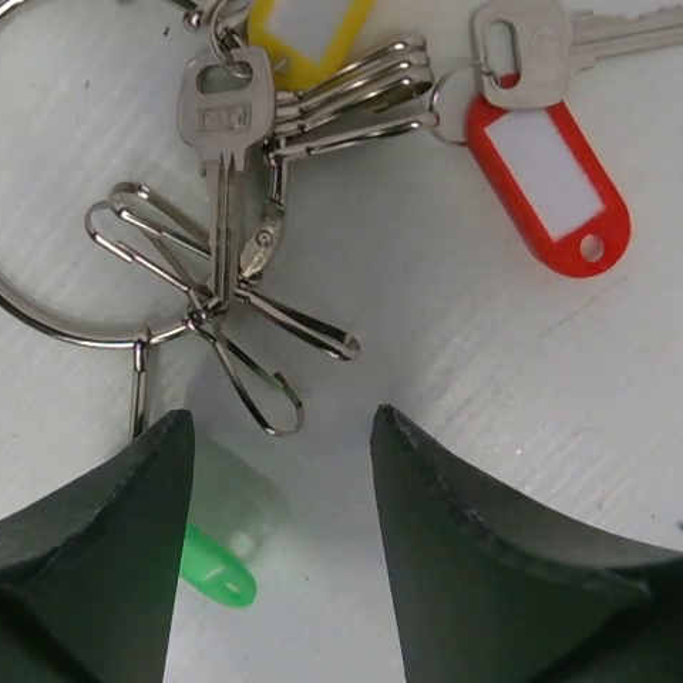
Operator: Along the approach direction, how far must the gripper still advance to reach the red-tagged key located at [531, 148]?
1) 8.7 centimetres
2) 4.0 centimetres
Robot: 2)
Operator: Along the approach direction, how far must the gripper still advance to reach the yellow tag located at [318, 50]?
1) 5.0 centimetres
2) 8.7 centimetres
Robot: 1)
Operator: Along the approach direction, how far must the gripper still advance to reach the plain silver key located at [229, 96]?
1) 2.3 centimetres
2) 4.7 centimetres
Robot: 2)
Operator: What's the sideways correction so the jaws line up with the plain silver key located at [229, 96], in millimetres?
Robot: 11 millimetres left
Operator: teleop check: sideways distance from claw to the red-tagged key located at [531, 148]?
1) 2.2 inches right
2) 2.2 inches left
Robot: 1)
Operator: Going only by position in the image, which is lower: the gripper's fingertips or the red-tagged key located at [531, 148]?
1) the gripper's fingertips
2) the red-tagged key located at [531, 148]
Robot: 1)
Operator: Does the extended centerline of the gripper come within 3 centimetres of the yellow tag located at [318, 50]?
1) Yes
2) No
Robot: 2)
